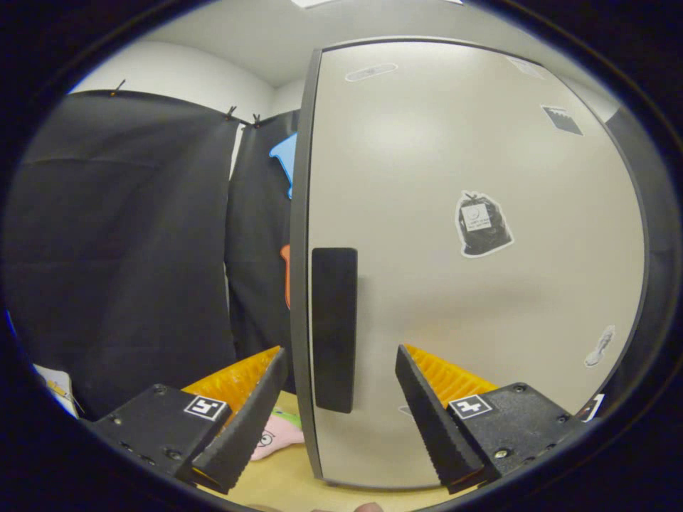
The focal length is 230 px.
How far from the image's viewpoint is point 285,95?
3.585 feet

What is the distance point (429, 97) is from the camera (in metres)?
0.152

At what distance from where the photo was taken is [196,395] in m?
0.061

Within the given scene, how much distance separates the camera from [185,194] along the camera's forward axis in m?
0.674

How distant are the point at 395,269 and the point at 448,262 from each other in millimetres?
40

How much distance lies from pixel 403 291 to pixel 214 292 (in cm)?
79.6

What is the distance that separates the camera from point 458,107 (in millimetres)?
143

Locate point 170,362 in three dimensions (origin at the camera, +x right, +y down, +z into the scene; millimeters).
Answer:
(-676, 472, 613)

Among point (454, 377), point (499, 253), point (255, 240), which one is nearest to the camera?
point (454, 377)

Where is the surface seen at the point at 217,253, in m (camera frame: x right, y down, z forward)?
(-0.455, -0.013, 0.747)

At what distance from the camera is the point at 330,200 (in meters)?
0.179

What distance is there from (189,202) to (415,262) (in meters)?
0.828

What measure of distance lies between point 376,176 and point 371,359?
16.6 centimetres

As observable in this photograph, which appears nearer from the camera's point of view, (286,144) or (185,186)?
(185,186)

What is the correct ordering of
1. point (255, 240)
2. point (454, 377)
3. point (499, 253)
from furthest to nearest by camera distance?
point (255, 240) > point (499, 253) > point (454, 377)

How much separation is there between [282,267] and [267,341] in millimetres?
356

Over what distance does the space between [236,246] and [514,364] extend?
0.978 metres

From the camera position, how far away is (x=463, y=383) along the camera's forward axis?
80mm

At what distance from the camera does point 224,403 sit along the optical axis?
2.39 inches

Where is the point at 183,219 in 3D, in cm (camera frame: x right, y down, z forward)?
(-56.8, -15.4, 66.7)

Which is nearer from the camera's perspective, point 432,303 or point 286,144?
point 432,303

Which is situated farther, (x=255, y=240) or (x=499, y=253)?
(x=255, y=240)

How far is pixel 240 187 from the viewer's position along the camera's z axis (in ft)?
2.994
